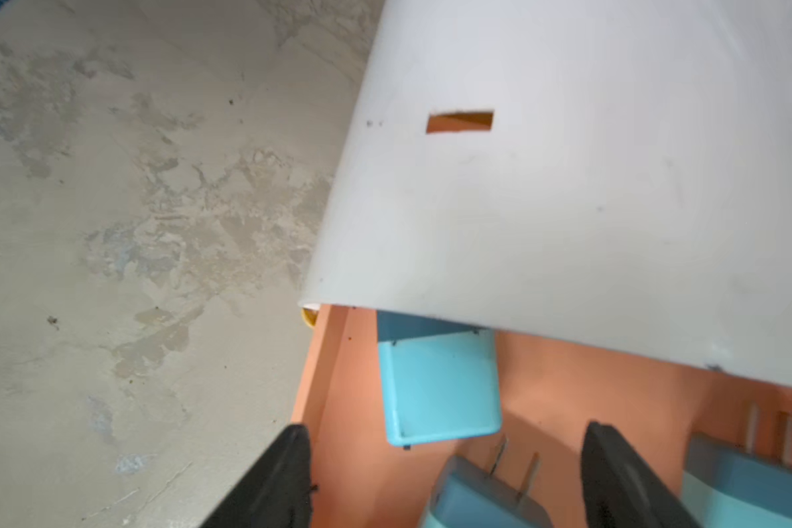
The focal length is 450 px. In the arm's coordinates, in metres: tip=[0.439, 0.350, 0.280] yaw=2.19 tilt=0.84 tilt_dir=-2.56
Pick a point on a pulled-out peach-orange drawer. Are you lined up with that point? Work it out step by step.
Pulled-out peach-orange drawer: at (570, 384)
Spot straight below the gripper: (444, 430)
Gap right in the image: about 0.051 m
Gap up in the image: about 0.015 m
Image right, in the arm's axes = (cos(yaw), sin(yaw)) = (cos(2.19), sin(2.19)) = (-0.580, 0.814)
Image up, in the arm's axes = (-sin(yaw), cos(yaw)) = (-0.814, -0.580)
Move = gap right * image right + gap up * image up = 0.051 * (-0.580, 0.814) + 0.015 * (-0.814, -0.580) = (-0.042, 0.033) m
New position = tip + move = (0.439, 0.350) + (-0.042, 0.033) = (0.397, 0.383) m
Length of the move = sqrt((-0.042)^2 + 0.033^2) = 0.053 m
Lined up (within 0.02 m)? 0.053 >= 0.02, so no
